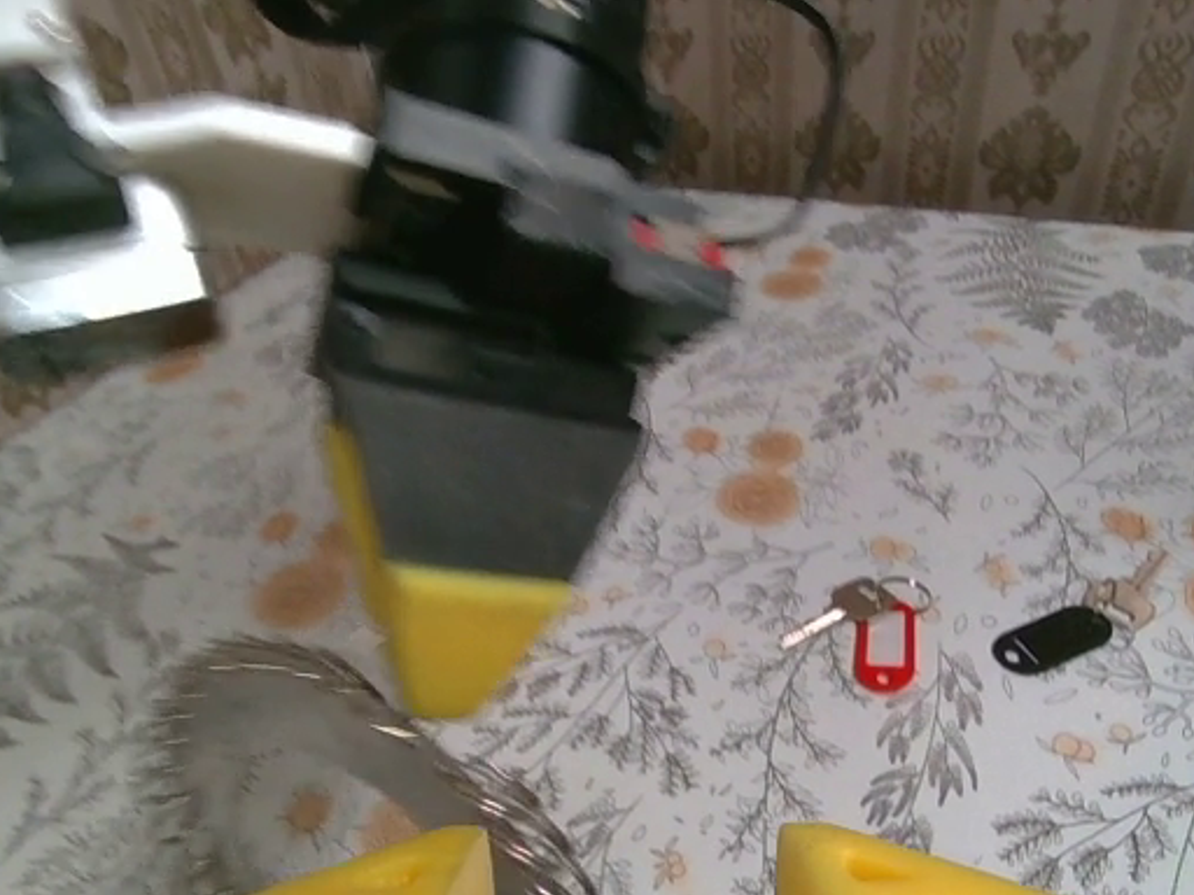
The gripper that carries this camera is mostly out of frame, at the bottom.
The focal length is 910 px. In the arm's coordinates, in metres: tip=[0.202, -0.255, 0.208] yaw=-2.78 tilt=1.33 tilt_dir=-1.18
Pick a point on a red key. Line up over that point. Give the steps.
Red key: pixel (892, 672)
Spot straight below the gripper: below the picture
Offset right in the picture ≈ 0.081 m
Offset up in the picture ≈ 0.184 m
Picture right, in the arm's axes = (cos(yaw), sin(yaw)) = (cos(-2.78), sin(-2.78)) = (-0.935, -0.354)
Picture up, in the arm's axes = (-sin(yaw), cos(yaw)) = (0.354, -0.935)
Move = offset right × picture right + offset up × picture up = 0.081 × (-0.935, -0.354) + 0.184 × (0.354, -0.935) = (-0.011, -0.201) m
Goal = tip + move = (0.202, -0.255) + (-0.011, -0.201) = (0.191, -0.456) m
Distance to move = √((-0.011)² + (-0.201)²) = 0.201 m
Lined up before moving (within 0.02 m)? 0.201 ≥ 0.02, so no
